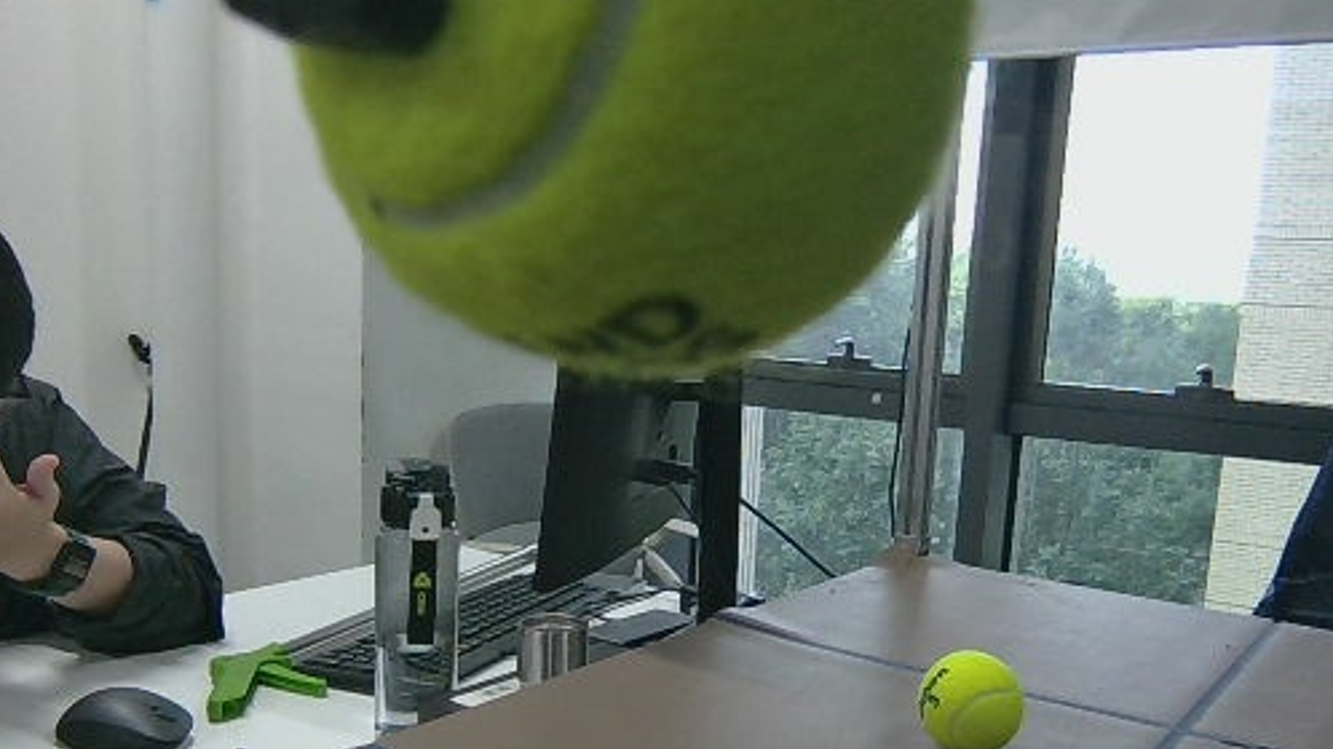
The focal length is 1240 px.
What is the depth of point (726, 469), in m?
1.254
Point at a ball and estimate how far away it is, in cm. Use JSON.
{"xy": [670, 127], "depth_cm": 11.0}
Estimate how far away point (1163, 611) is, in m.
1.229
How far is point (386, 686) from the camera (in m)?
1.049
